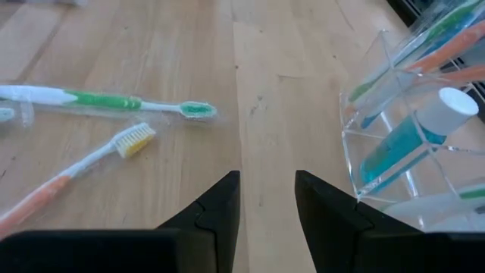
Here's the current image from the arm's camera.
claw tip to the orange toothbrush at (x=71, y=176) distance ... 14.3 cm
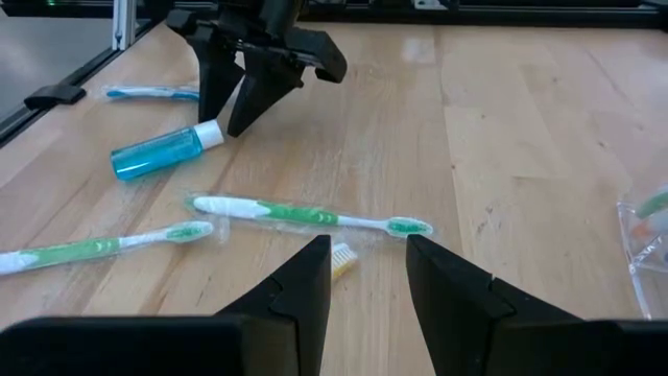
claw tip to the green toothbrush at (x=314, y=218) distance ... 13.5 cm
